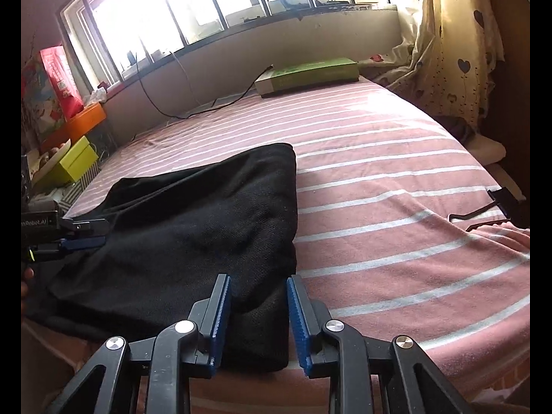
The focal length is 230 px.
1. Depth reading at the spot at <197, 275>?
Looking through the camera, the spot at <197, 275> is about 157 mm away.
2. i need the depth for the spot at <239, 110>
The camera sees the spot at <239, 110> at a depth of 497 mm.
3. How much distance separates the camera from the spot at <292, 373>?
The distance between the lens and the spot at <292, 373> is 104 mm.
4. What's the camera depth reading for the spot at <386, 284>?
The spot at <386, 284> appears at a camera distance of 132 mm.
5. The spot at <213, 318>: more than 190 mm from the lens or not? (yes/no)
No.
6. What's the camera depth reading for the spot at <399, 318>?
The camera is separated from the spot at <399, 318> by 113 mm.
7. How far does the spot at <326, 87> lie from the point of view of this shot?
The spot at <326, 87> lies at roughly 466 mm from the camera.
